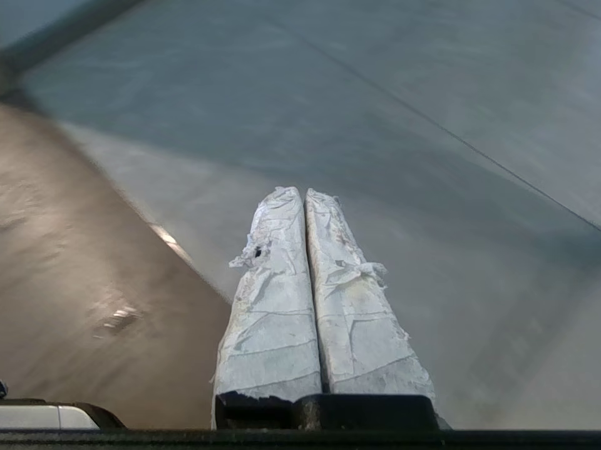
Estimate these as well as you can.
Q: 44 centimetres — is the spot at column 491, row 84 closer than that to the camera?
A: no
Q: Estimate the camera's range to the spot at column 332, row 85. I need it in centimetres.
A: 99.3 centimetres
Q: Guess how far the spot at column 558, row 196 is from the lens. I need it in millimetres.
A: 867 millimetres
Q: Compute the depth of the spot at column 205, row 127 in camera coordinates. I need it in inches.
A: 36.0 inches
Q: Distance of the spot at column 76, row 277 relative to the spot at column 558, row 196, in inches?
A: 38.1 inches
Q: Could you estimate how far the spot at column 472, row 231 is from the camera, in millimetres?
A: 821 millimetres
